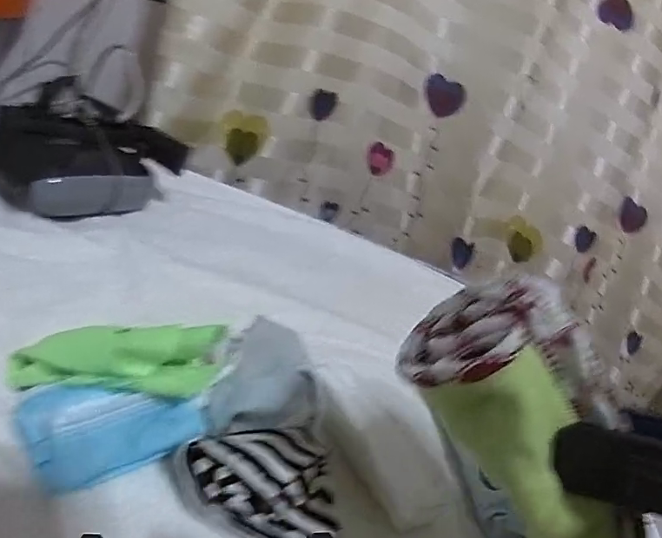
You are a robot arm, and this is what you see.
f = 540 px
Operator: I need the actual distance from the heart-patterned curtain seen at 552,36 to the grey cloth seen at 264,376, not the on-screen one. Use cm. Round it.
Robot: 69 cm
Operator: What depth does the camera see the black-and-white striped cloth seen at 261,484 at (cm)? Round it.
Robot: 20 cm
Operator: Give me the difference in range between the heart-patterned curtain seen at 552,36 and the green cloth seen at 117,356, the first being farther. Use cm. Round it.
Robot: 47 cm
